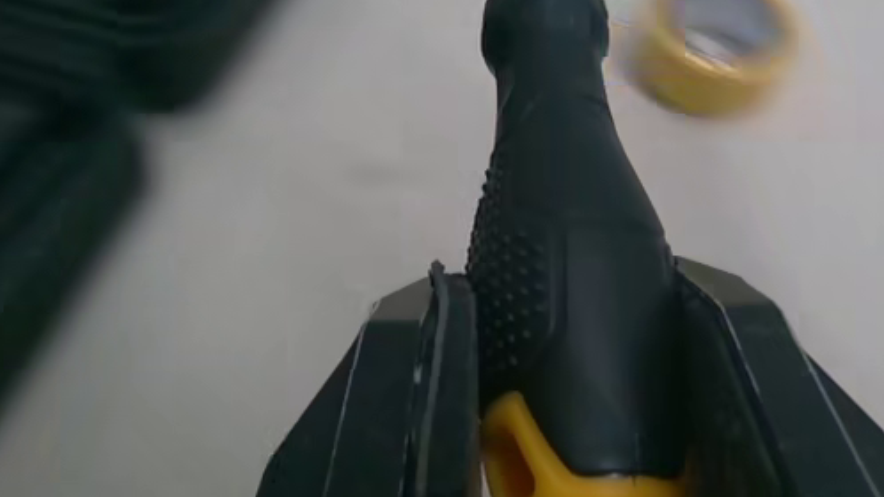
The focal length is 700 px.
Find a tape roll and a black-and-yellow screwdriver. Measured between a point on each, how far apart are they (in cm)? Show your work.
Tape roll: pixel (718, 32), depth ≈ 21.4 cm
Black-and-yellow screwdriver: pixel (572, 272), depth ≈ 7.8 cm
Offset in the image plane ≈ 8.5 cm
Depth offset = 21.4 − 7.8 = 13.6 cm
Total distance = √(offset in the image plane² + depth offset²) = √(8.5² + 13.6²) = 16.0 cm
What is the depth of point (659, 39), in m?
0.208
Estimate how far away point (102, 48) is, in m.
0.187
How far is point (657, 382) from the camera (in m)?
0.075
